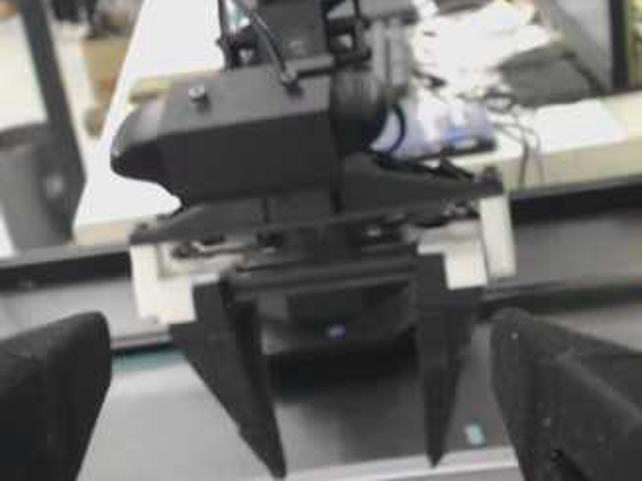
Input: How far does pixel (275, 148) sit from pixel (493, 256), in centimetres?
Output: 9.8cm or so.
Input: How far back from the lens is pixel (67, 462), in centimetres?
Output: Close to 13.7cm.
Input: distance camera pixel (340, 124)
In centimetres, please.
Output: Estimated at 49.4cm.
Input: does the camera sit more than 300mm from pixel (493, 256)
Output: Yes
